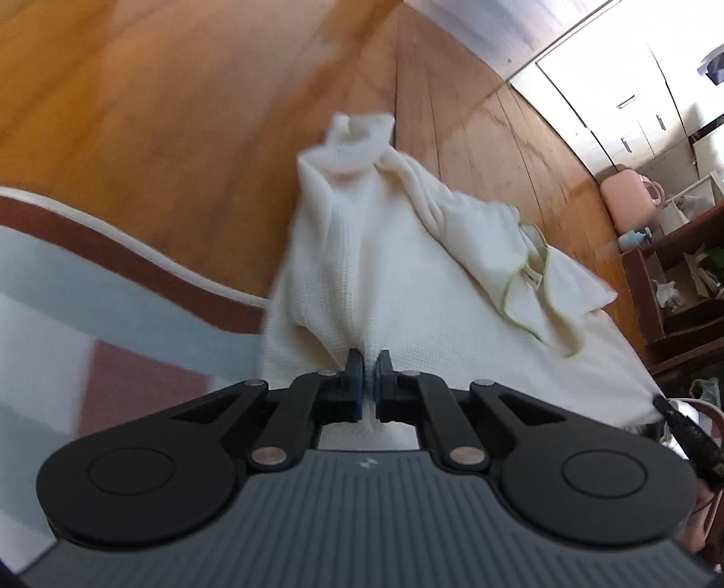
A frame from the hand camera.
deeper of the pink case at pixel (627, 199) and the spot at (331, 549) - The pink case at pixel (627, 199)
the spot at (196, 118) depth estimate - 0.20 m
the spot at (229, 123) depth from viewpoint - 0.22 m
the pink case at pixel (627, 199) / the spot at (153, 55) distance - 1.57 m
